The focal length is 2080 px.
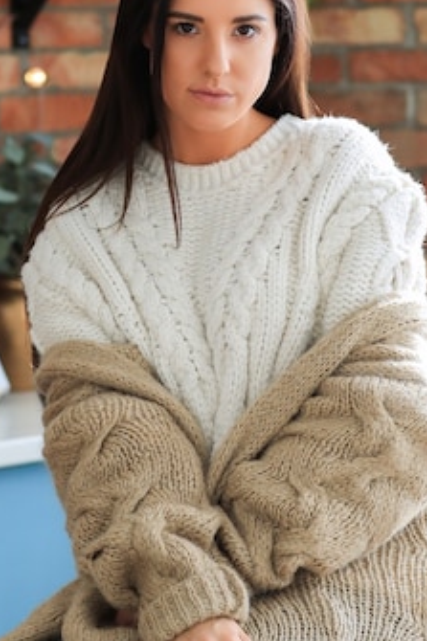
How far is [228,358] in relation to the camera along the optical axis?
2.04 meters

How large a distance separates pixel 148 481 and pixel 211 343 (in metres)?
0.18

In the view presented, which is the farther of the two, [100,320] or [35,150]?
[35,150]

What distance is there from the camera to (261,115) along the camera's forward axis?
217 centimetres

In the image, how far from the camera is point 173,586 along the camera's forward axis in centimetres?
189

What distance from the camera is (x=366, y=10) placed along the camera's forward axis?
151 inches

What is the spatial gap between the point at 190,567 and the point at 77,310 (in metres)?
0.34

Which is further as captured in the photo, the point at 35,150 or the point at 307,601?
the point at 35,150

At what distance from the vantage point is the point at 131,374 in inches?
79.5

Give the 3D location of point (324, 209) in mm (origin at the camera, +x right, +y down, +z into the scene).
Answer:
(110, -110, 2061)

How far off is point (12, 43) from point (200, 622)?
2140mm

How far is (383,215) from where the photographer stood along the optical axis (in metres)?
2.05

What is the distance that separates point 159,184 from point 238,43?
18 cm

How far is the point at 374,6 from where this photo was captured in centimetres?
383

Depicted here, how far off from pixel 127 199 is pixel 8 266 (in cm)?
152

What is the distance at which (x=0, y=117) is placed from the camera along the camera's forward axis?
3841 mm

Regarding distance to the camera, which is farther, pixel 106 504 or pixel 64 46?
pixel 64 46

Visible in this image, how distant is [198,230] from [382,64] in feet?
5.89

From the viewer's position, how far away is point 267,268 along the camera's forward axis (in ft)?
6.72

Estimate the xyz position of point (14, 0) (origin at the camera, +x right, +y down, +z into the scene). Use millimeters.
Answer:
(-366, -588, 3814)

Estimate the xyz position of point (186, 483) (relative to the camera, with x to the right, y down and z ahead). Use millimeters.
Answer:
(-25, 154, 1965)
